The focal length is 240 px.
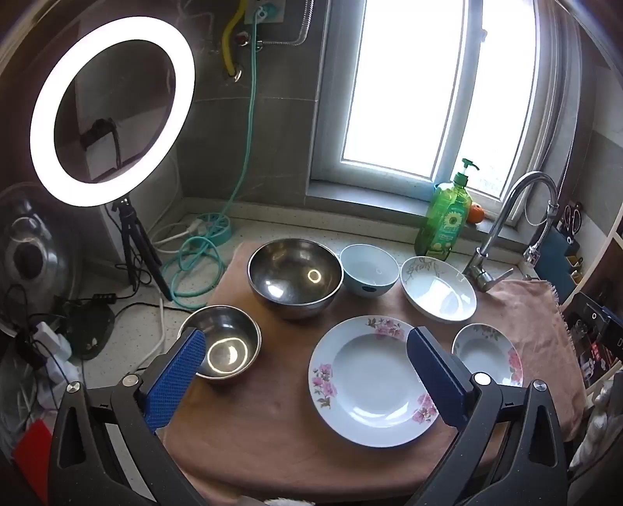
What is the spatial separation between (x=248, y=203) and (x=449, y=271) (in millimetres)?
527

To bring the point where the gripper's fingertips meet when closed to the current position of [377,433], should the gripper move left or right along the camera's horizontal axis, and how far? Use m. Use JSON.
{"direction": "right", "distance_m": 0.086}

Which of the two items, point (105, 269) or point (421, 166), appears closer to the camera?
point (105, 269)

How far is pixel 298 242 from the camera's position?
41.3cm

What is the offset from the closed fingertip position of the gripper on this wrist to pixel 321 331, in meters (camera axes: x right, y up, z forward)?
(0.022, -0.079, 0.231)

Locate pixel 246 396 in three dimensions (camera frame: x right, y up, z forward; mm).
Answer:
(-80, -182, 271)

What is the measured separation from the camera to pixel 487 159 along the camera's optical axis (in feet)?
1.973

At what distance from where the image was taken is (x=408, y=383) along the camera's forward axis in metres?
0.292

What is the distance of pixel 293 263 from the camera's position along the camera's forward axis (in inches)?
15.90

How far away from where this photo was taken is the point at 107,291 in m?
0.383

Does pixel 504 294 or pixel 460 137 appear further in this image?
pixel 460 137

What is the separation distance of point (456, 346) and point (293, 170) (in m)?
0.509

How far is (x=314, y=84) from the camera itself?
40.9cm

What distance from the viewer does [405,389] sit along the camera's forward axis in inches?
11.19

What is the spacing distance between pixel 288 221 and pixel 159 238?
0.338 meters

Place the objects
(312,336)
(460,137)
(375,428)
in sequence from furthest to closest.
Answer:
(460,137) > (312,336) > (375,428)

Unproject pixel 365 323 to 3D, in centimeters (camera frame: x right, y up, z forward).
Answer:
(8.9, -10.0, 35.1)

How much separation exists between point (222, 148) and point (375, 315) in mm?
511

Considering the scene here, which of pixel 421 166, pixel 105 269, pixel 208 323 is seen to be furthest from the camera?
pixel 421 166

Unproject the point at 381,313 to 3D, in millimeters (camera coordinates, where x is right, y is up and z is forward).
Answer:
(130, -95, 396)

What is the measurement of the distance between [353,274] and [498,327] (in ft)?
1.157

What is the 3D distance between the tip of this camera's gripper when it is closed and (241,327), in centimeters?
21.3

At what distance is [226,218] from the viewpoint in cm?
58.0

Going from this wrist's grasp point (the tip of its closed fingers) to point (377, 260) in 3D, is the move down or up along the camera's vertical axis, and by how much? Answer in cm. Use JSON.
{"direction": "up", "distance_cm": 3.2}

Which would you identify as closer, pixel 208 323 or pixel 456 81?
pixel 208 323

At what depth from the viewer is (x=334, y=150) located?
24.41 inches

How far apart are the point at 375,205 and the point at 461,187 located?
23.1cm
